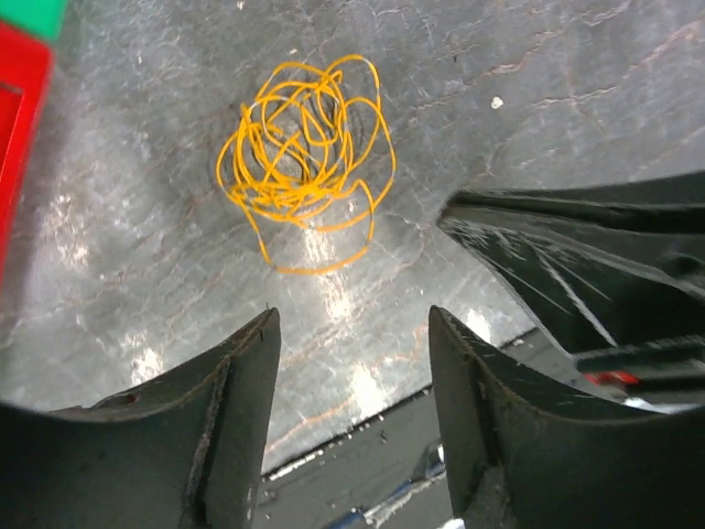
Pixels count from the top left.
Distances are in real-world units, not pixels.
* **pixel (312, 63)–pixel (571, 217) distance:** 12.4 centimetres
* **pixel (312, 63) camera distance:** 18.6 centimetres
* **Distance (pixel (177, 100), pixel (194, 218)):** 4.7 centimetres
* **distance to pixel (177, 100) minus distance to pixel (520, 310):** -11.1 centimetres
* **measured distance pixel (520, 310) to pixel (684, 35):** 20.3 centimetres
